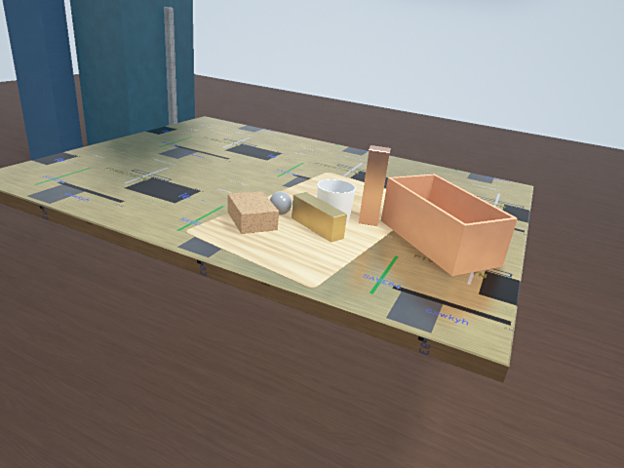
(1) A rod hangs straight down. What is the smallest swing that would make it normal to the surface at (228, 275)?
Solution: 89°
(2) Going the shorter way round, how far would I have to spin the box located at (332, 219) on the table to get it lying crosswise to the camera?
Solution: 51°
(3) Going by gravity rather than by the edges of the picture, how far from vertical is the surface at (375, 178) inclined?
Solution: 0°
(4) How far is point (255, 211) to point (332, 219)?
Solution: 13.0 centimetres
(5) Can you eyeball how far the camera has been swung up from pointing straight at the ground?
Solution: 64°
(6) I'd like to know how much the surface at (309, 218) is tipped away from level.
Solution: 90°
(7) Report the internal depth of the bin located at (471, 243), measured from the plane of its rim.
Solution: 8.2 centimetres
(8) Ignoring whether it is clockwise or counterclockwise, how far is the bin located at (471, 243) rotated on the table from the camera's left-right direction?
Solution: 65°
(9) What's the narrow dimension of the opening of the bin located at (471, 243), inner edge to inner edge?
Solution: 9.7 centimetres
